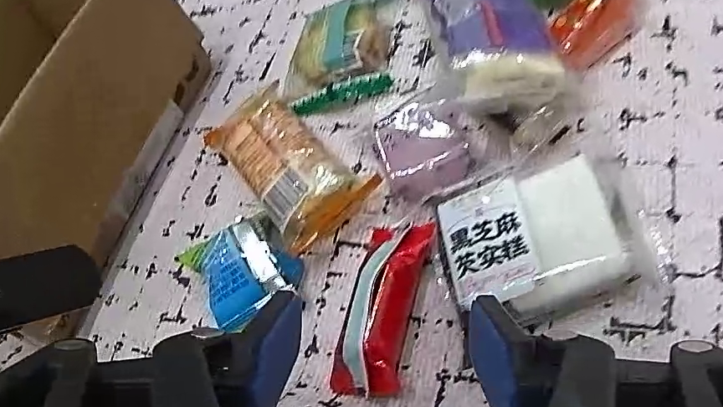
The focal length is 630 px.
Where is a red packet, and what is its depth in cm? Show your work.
Position in the image: (374, 331)
Edge pixels: (350, 299), (410, 313)
Size in pixels = √((410 - 350)² + (313 - 299)²) = 62 px
Real size ≈ 2.3 cm
Depth = focal length × real size / size in pixels = 630 × 2.3 / 62 = 23.4 cm
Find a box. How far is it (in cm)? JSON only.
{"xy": [34, 142], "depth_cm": 26.6}
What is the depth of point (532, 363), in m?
0.09
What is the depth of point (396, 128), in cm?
26.2
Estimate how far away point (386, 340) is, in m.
0.22
